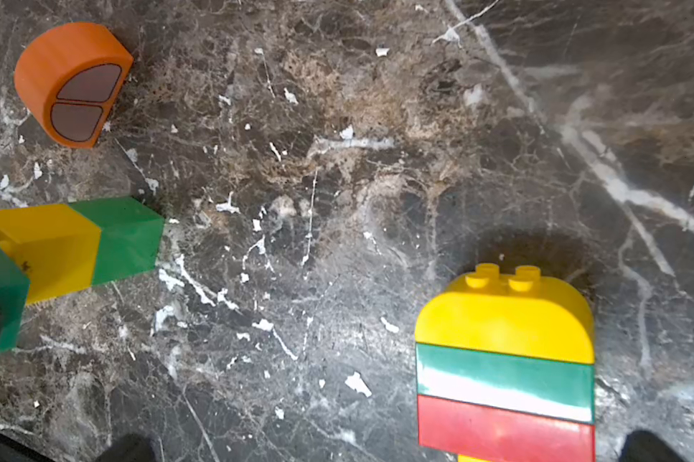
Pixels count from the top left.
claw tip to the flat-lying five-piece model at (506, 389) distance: 0.089 meters.
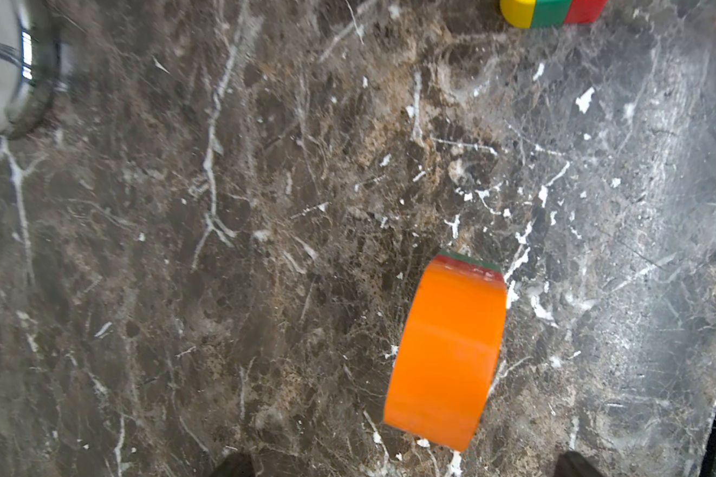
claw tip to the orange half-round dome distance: 0.038 meters.
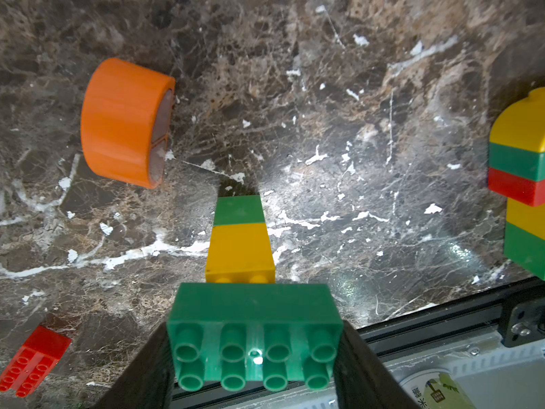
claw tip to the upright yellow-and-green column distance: 0.040 meters.
